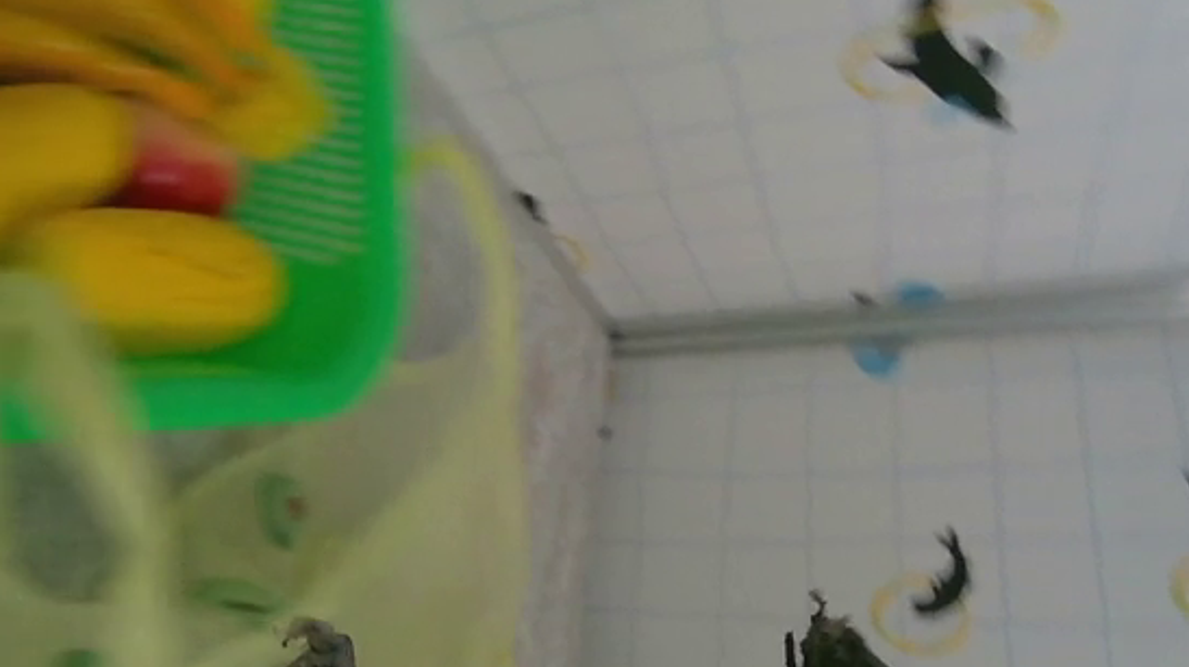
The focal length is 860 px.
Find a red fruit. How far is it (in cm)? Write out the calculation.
Position in the image: (183, 170)
Opposite edges: (137, 158), (237, 190)
Apparent span = √((237 - 137)² + (190 - 158)²) = 105 px
Physical span ≈ 4.1 cm
Depth = focal length · physical span / apparent span = 860 · 4.1 / 105 = 33.6 cm
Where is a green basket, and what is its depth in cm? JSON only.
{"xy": [322, 205], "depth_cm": 36.6}
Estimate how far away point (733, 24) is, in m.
0.559
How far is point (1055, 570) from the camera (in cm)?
73.5
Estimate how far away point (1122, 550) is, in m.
0.722
